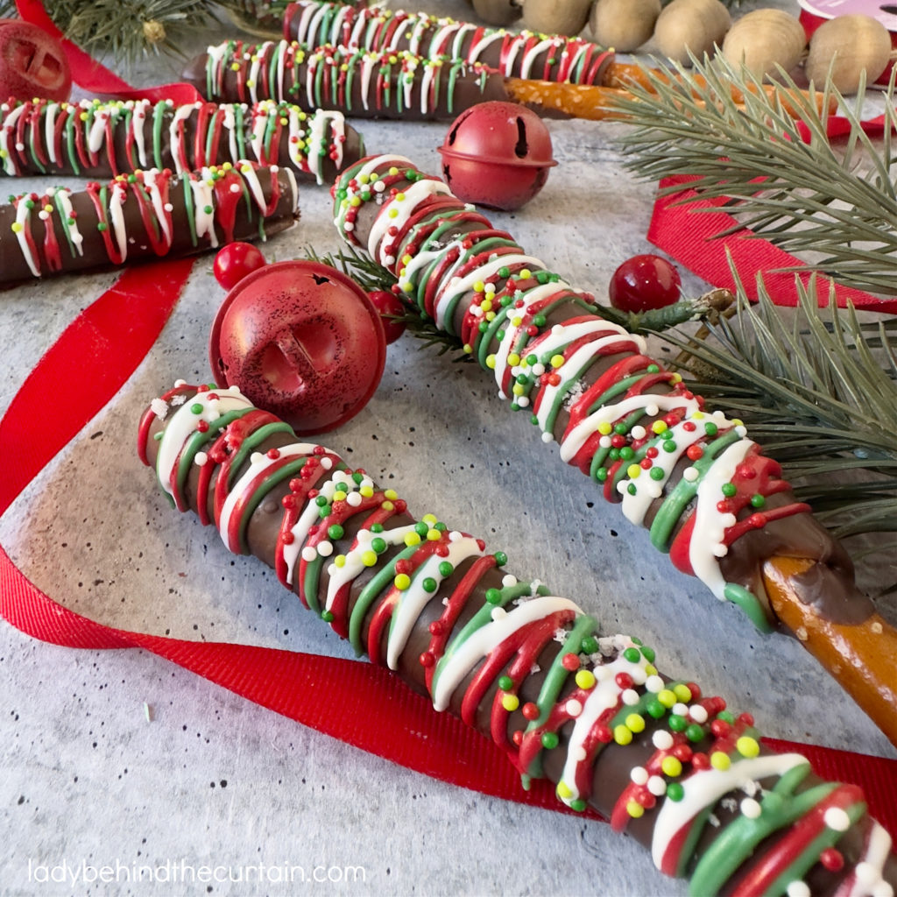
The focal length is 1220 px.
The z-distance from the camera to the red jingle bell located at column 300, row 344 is 237 millimeters.
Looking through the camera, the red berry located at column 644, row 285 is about 261 millimeters away.
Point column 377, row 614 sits 209 millimeters from the camera.
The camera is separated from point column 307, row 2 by 380 millimeters.
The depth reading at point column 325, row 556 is 214 millimeters.
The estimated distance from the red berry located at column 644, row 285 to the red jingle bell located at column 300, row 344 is 76 millimeters.
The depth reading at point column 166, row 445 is 227 millimeters.
